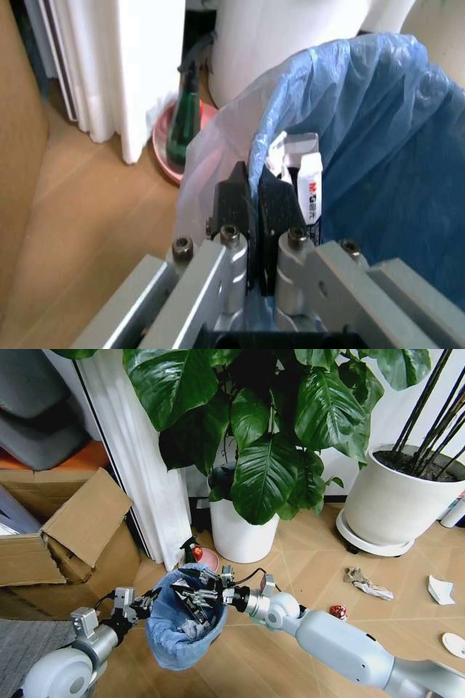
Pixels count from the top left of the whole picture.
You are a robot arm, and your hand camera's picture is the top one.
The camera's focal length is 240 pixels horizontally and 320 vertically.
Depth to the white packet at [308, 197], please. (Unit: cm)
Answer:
The white packet at [308, 197] sits about 19.5cm away.
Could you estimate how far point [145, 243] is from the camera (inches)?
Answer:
It's 18.0in away.
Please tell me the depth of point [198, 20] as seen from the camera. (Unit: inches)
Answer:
About 30.1in.
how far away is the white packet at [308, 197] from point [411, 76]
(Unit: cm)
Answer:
Around 10.3cm.
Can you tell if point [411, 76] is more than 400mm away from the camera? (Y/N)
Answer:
N
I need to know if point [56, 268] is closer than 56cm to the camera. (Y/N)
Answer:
Y
